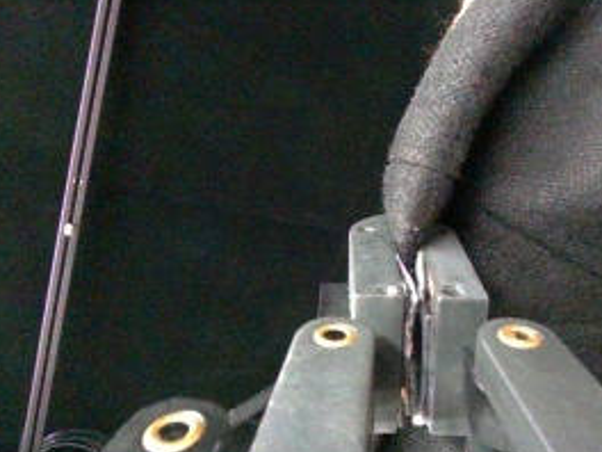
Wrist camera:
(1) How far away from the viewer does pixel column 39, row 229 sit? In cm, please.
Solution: 114.0 cm.
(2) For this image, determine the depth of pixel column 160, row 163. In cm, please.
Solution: 118.8 cm.
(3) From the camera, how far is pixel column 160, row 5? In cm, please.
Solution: 110.3 cm.
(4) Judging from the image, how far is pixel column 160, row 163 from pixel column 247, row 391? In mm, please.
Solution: 674 mm.
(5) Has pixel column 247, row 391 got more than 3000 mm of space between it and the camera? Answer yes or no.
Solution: No.
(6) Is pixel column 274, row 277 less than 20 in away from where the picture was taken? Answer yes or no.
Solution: No.
